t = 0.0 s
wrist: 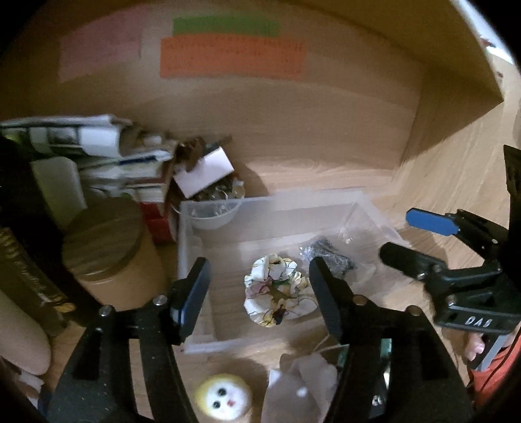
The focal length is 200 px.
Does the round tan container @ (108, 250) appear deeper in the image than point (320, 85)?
No
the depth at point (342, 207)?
The image puts point (342, 207) at a depth of 289 mm.
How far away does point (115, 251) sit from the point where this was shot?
In this image, the depth of point (115, 251) is roughly 113 mm.
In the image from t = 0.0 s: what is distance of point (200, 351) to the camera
The camera is separated from point (200, 351) by 104 mm.
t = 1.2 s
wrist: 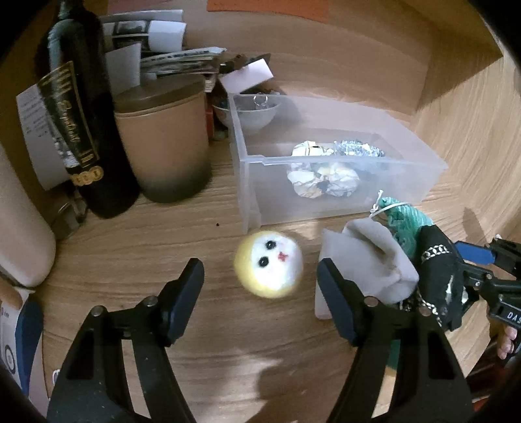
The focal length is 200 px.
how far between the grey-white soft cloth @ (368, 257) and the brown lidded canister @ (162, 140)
The real-world distance between the grey-white soft cloth @ (368, 257) and the brown lidded canister @ (162, 140) is approximately 172 mm.
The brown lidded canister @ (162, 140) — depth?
The camera is separated from the brown lidded canister @ (162, 140) by 139 mm.
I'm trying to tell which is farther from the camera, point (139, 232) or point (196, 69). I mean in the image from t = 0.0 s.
As for point (139, 232) and point (196, 69), the farther away is point (196, 69).
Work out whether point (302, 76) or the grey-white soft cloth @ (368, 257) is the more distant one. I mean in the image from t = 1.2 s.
Out of point (302, 76) and the grey-white soft cloth @ (368, 257), the one further from the camera is point (302, 76).
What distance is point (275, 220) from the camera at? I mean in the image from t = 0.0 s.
Point (275, 220) appears at a camera distance of 269 mm.
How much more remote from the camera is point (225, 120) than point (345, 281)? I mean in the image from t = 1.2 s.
Point (225, 120) is farther from the camera than point (345, 281) by 178 mm.
